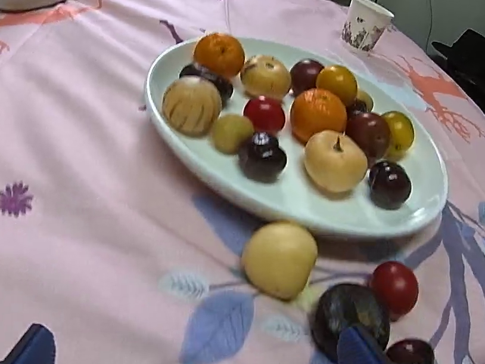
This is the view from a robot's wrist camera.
Which is narrower in reality: the paper cup or the pale yellow round fruit at (279,258)?
the pale yellow round fruit

The red tomato at (395,285) is fixed in place. Closer to the camera or farther from it: which way does the paper cup have to go to reach it?
closer

Pick the white oval plate at (414,218) as your reference: is the pale yellow round fruit at (279,258) to the left or to the right in the frame?
left

In this wrist-camera image, is the paper cup closer to the camera than the white oval plate at (414,218) or farther from it?
farther

Taking the pale yellow round fruit at (279,258) as the fixed target, in which direction, right or left, must the red tomato at (395,285) travel within the frame?
left

